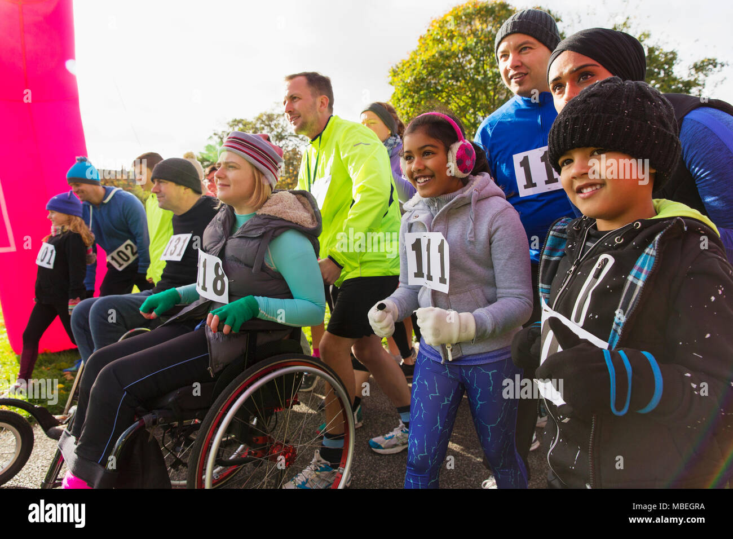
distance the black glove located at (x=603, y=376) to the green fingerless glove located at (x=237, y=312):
0.90m.
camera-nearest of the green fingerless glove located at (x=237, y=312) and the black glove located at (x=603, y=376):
The black glove.
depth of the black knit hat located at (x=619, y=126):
0.89m.
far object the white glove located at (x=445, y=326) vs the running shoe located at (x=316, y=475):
The running shoe.
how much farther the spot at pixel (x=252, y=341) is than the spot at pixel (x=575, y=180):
0.45m.
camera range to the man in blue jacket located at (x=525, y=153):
1.47m.
